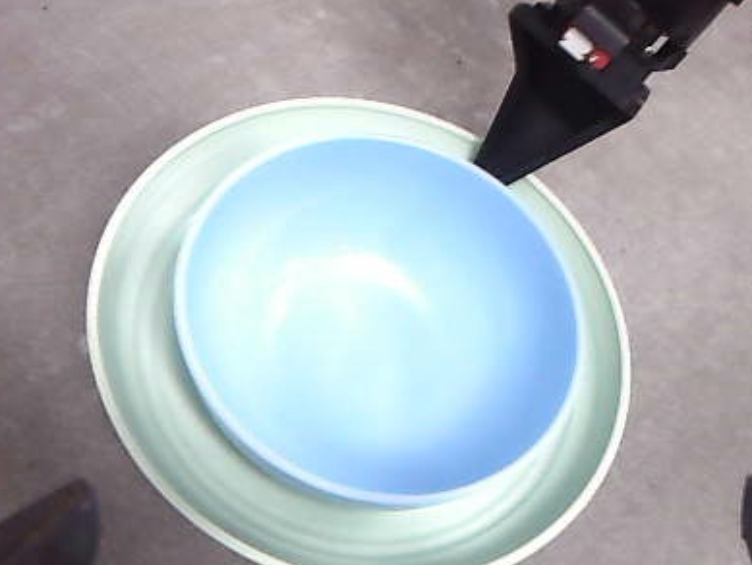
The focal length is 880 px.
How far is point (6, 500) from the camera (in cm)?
34.8
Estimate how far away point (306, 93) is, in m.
0.50
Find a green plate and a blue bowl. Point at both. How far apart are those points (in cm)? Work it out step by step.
Green plate: at (360, 548), depth ≈ 29.2 cm
Blue bowl: at (377, 308), depth ≈ 35.6 cm
Difference in the image plane ≈ 7.8 cm
Depth difference = 35.6 - 29.2 = 6.4 cm
Distance = sqrt(difference in the image plane^2 + depth difference^2) = sqrt(7.8^2 + 6.4^2) = 10.1 cm
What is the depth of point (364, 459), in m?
0.33
